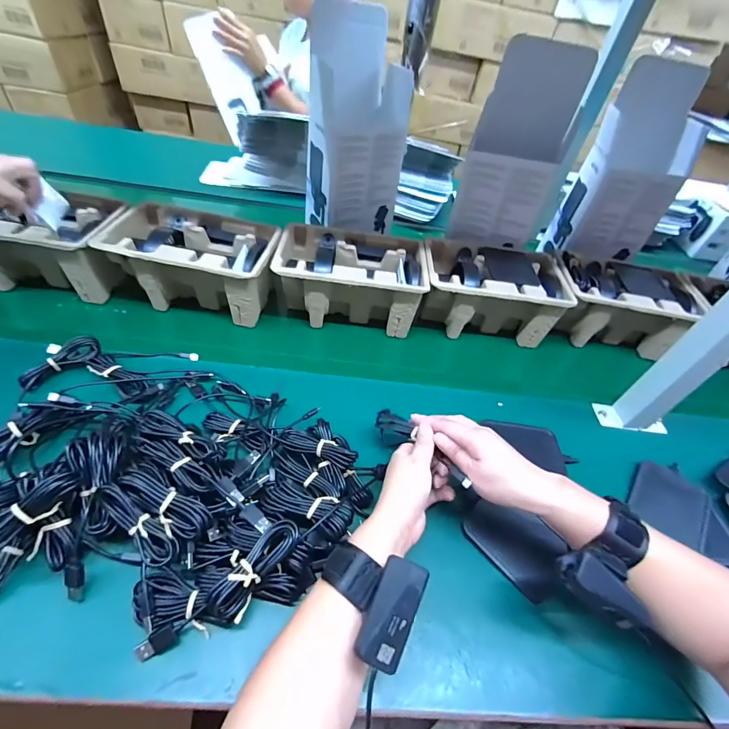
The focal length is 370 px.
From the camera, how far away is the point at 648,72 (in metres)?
0.616

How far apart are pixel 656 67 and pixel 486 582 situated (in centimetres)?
82.3

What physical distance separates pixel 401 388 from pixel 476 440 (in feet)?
0.667

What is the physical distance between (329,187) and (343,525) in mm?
563

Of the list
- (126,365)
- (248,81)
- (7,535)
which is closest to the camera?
(7,535)

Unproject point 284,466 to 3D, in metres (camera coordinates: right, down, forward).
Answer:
(-0.086, 0.109, 0.400)

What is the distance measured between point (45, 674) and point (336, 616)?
251mm

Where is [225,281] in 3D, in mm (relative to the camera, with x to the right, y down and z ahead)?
(-194, -117, 522)

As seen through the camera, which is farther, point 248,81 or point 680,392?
point 248,81

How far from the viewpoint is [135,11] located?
4.909 feet

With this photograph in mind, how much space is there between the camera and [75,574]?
311 millimetres

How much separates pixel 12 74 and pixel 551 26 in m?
2.151

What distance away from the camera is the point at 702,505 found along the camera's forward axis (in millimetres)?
448

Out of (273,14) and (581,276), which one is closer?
(581,276)

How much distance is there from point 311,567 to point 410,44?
107.07 inches

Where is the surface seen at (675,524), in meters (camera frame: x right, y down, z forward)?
(0.362, 0.187, 0.435)

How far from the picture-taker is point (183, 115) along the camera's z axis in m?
1.811

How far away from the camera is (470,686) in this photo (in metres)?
0.312

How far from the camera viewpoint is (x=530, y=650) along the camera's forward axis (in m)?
0.334

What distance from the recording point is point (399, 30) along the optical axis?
1524 mm

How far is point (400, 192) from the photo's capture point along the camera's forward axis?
2.866 ft

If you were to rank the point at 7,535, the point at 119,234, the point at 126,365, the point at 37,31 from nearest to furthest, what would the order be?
the point at 7,535 → the point at 126,365 → the point at 119,234 → the point at 37,31

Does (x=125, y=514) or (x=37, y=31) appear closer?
(x=125, y=514)
